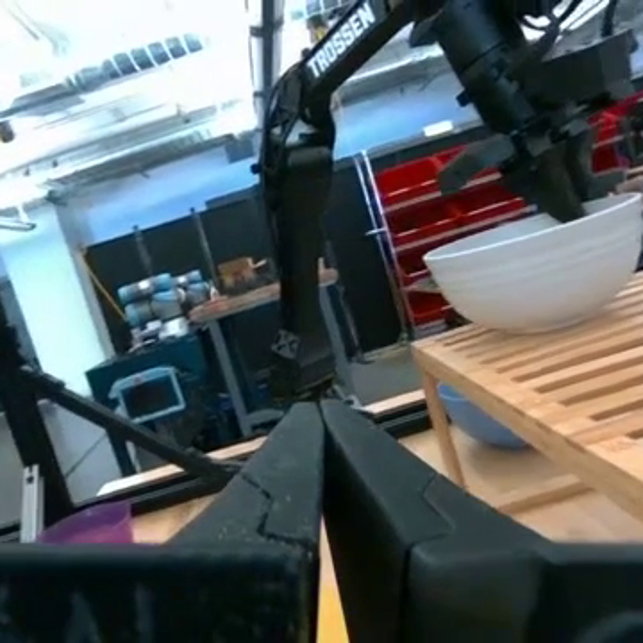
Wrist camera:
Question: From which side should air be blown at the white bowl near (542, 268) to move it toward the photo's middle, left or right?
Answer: right

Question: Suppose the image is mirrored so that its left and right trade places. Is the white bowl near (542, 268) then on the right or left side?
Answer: left

